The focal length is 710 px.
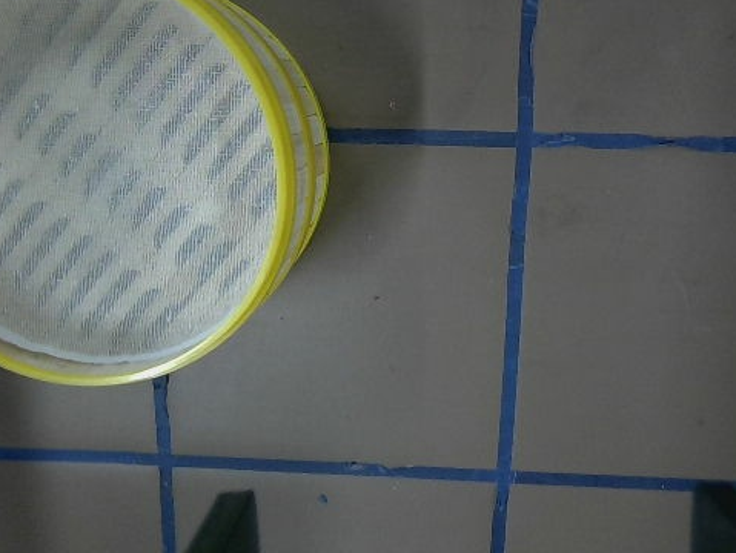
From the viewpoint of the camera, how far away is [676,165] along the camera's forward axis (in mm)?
439

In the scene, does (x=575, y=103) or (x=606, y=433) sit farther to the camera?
(x=606, y=433)

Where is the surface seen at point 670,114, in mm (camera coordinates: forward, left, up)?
(432, -189, 101)

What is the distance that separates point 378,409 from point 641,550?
216mm

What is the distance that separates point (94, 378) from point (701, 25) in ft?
1.327

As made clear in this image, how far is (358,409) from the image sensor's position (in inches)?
20.02

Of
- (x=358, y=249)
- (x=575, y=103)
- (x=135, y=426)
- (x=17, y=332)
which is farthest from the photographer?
(x=135, y=426)

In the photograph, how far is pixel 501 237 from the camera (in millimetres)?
466

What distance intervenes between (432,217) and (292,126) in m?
0.133

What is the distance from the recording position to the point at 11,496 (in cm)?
55.9

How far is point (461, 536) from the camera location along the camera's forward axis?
0.524 m

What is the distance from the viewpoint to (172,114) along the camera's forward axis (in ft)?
1.262

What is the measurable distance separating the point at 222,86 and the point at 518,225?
0.206 meters

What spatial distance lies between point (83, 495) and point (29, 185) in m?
0.260

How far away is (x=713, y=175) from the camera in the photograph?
0.438 metres

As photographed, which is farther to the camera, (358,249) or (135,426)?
(135,426)

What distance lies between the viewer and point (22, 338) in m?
0.407

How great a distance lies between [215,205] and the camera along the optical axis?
393mm

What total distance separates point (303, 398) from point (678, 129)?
308 mm

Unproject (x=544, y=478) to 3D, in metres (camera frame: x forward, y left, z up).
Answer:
(0.505, -0.125, -0.143)

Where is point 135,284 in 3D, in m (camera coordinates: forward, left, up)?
(0.410, 0.129, -0.004)

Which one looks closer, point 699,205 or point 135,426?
point 699,205

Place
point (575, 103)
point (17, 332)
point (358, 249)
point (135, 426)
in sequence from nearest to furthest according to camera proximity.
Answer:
point (17, 332), point (575, 103), point (358, 249), point (135, 426)
